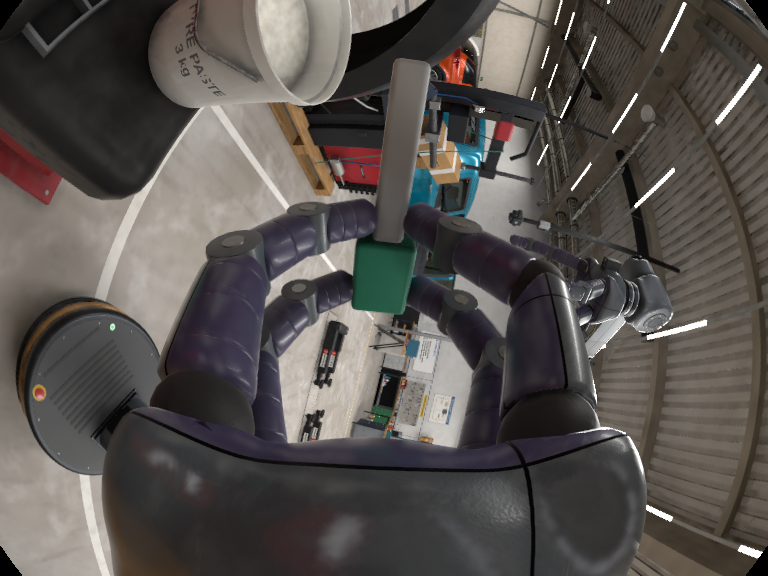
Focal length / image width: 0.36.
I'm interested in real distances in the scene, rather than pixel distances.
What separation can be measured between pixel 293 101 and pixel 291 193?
6.231 feet

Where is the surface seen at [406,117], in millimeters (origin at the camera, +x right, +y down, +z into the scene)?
(10, -73, 103)

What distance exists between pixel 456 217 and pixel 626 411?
27.049 feet

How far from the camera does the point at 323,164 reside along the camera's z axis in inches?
80.34

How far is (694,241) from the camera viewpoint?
3.24 m

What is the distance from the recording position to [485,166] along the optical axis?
6.525ft

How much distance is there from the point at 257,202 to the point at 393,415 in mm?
9344

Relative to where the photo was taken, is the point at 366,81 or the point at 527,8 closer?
the point at 366,81

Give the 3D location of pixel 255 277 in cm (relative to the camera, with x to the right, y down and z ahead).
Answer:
(-3.8, -0.3, 7.6)

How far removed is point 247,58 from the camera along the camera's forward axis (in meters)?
0.16

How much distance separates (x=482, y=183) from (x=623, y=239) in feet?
24.64

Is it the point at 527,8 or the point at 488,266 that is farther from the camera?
the point at 527,8

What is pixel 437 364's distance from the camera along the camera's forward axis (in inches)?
401.11

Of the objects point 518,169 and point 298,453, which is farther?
point 518,169

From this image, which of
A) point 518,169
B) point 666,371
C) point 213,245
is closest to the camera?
point 213,245

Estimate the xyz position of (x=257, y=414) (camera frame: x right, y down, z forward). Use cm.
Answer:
(-4.2, 4.2, 8.0)

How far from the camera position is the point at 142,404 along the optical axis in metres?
0.61

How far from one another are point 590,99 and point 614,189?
4.94 metres

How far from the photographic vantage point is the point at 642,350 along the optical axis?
15.267 feet

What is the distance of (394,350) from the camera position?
7.38 metres

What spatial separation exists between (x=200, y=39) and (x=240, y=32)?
0.180ft

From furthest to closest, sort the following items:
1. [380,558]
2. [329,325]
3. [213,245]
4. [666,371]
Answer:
1. [666,371]
2. [329,325]
3. [213,245]
4. [380,558]

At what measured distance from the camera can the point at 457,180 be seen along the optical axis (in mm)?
2132
